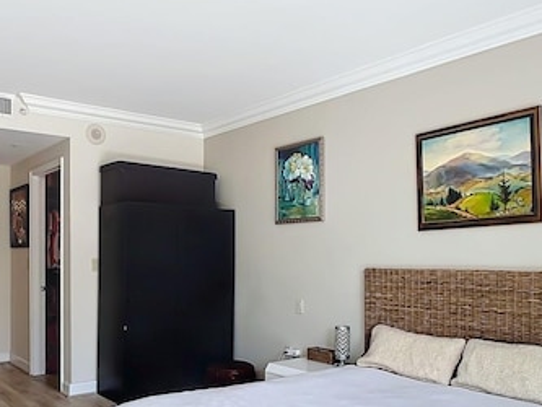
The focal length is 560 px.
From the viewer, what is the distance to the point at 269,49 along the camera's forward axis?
12.3 feet

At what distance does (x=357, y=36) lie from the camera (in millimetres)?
3568

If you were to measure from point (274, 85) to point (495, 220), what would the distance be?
2005 mm

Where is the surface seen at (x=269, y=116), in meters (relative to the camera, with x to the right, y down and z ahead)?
(-0.03, -0.77, 5.04)

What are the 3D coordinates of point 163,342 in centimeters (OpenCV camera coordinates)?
(-93, 120, 466)

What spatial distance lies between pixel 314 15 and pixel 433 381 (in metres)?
2.21

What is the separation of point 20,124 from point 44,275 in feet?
5.93

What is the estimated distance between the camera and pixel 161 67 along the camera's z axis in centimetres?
401

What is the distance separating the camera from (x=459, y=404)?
2.76 m

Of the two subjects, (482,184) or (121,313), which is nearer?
(482,184)

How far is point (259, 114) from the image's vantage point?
5115mm

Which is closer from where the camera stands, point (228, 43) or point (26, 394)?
point (228, 43)

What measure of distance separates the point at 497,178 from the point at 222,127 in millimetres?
2886

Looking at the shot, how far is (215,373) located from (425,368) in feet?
6.14

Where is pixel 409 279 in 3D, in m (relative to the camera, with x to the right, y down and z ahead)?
(0.92, 0.52, 3.79)

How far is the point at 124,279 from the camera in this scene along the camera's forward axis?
14.8 ft

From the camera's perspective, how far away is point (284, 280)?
189 inches

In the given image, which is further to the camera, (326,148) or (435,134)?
(326,148)

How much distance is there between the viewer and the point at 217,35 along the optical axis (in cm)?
346

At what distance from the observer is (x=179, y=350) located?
15.6ft

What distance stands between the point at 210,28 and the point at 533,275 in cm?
233
